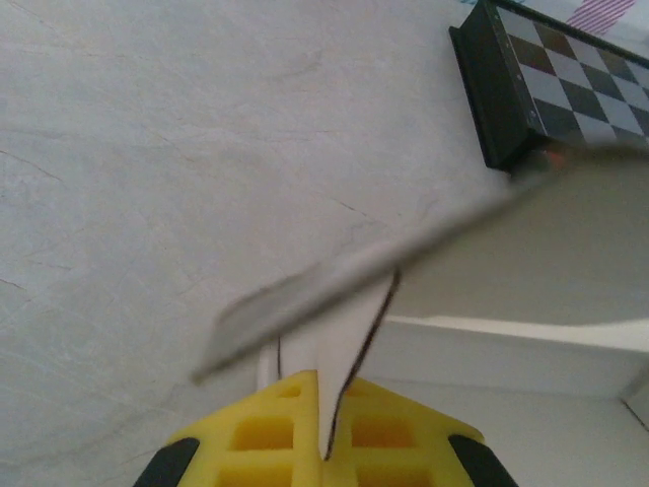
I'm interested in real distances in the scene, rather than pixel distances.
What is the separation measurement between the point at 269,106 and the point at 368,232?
0.10m

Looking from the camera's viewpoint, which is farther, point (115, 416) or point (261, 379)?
point (261, 379)

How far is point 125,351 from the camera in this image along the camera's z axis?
15.9cm

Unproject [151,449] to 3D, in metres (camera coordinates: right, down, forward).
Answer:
(-0.062, 0.076, 0.146)

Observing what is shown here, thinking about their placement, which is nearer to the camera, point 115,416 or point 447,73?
point 115,416

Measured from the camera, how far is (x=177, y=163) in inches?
8.27

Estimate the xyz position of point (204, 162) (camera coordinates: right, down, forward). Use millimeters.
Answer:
(-62, -44, 216)

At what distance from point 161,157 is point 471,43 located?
298 millimetres

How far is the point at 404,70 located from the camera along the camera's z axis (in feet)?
1.07

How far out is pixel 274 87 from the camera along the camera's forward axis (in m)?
0.26

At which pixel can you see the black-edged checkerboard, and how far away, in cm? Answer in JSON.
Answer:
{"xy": [568, 81], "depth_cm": 32.9}

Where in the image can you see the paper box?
(350, 325)

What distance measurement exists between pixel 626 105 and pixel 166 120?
380 millimetres

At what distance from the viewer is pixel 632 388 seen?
0.783ft

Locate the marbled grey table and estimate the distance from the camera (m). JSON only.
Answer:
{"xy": [152, 152], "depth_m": 0.208}

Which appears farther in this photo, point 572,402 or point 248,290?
point 572,402

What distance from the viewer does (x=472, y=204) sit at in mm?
275

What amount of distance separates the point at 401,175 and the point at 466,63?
168mm

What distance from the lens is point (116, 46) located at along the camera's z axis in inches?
9.23

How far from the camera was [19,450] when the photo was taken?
134 millimetres
